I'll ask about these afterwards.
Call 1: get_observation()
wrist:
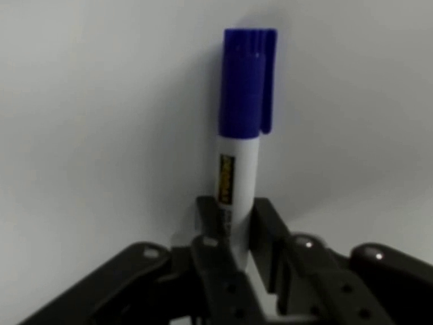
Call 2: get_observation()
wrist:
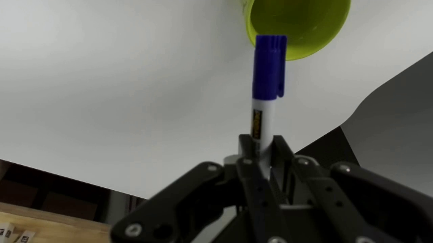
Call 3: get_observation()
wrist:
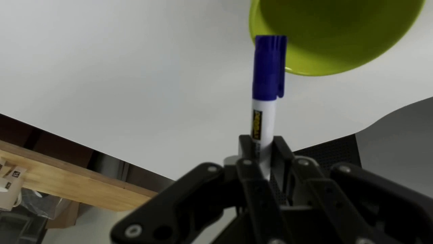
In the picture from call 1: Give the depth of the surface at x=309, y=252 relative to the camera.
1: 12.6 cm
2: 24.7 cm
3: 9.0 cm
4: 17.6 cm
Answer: 1
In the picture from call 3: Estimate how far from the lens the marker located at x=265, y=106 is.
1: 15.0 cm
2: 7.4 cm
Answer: 1
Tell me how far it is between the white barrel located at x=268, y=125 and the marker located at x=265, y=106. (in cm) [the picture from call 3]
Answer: 1.2 cm
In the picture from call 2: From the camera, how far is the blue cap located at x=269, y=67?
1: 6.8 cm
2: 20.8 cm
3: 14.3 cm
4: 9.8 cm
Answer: 3
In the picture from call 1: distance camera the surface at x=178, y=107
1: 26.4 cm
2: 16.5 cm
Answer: 2
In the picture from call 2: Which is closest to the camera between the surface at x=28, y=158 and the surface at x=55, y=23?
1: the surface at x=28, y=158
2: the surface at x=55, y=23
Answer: 2
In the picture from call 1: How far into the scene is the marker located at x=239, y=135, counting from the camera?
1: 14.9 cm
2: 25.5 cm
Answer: 1
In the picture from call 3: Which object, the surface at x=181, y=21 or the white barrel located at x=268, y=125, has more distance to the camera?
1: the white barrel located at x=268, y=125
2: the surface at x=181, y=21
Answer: 2
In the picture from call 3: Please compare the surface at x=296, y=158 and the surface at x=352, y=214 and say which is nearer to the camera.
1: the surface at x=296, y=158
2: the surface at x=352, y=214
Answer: 2
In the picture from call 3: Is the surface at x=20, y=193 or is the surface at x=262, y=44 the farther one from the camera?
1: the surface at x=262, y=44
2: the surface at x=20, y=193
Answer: 2
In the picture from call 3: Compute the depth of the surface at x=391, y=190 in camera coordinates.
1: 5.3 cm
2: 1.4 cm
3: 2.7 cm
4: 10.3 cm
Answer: 4
